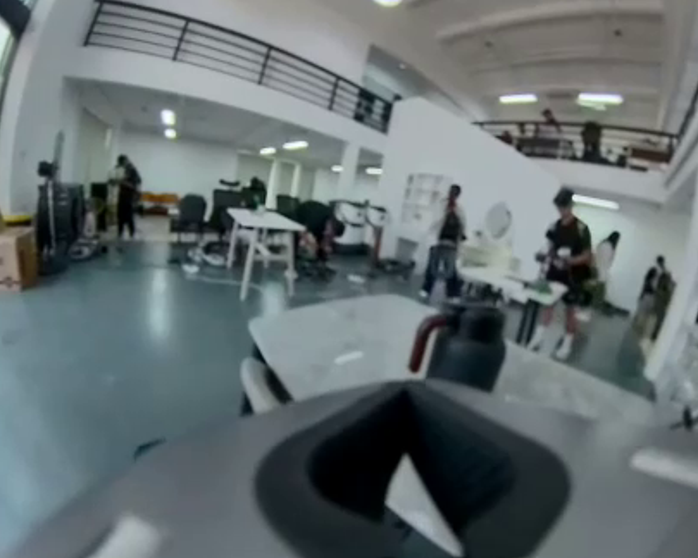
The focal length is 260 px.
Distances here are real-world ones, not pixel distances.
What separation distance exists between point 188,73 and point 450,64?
6.674m

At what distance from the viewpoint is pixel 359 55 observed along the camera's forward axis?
448.9cm

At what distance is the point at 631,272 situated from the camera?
3555 mm

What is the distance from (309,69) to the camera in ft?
13.597

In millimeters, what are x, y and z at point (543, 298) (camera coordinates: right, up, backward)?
(1227, -153, -1366)

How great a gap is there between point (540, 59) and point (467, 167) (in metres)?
4.544

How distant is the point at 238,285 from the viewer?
9.171 ft

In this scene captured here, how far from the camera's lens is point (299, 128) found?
15.479ft

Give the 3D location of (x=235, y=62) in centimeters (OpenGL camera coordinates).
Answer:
(-209.1, 354.1, -346.5)

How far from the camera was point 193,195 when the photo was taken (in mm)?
3537

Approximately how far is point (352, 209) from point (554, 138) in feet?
14.956

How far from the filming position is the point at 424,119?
442.8cm

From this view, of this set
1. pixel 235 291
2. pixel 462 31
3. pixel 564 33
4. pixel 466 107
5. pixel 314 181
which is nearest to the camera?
pixel 235 291

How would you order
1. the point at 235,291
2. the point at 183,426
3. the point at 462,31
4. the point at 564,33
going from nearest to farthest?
the point at 183,426 < the point at 235,291 < the point at 564,33 < the point at 462,31

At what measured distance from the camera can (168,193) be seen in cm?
731.8

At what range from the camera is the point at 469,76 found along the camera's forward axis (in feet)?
20.150

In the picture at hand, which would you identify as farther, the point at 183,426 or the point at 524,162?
the point at 524,162

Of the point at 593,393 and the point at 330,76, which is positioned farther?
the point at 330,76

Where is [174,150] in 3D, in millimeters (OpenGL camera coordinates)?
(-5518, 3761, -6934)

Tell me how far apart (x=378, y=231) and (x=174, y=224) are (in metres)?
3.552

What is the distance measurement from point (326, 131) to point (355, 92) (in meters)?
1.319

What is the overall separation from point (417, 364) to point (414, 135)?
17.669 feet

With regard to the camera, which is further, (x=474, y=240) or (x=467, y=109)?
(x=467, y=109)
